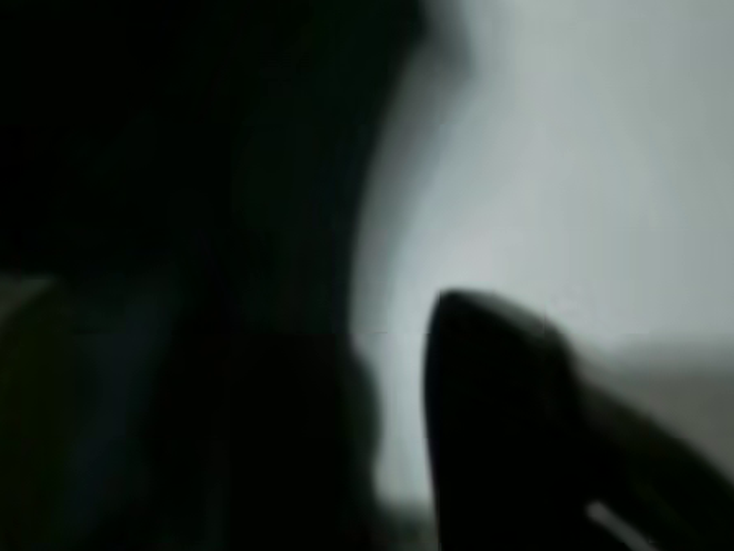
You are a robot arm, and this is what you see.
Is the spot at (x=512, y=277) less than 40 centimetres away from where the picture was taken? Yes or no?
yes

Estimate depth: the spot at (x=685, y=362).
20.2 centimetres.

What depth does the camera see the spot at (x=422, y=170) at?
It's 20.3 centimetres away.

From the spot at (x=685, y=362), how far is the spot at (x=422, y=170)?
It comes to 6.9 centimetres.

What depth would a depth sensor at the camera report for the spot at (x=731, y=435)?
20.2 centimetres from the camera.

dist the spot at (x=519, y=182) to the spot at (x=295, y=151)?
That's roughly 5.2 centimetres.

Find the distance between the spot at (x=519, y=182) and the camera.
It's about 20.4 centimetres away.

